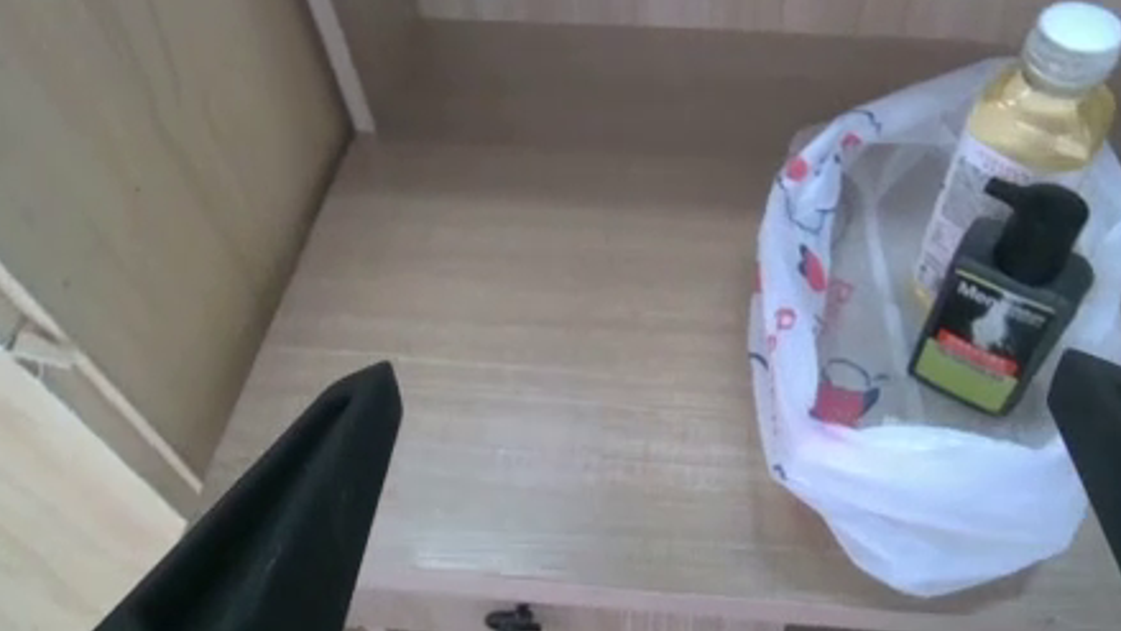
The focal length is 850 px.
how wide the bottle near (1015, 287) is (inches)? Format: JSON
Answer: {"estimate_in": 2.4}
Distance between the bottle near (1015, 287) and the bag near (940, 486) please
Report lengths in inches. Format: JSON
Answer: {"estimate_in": 4.3}
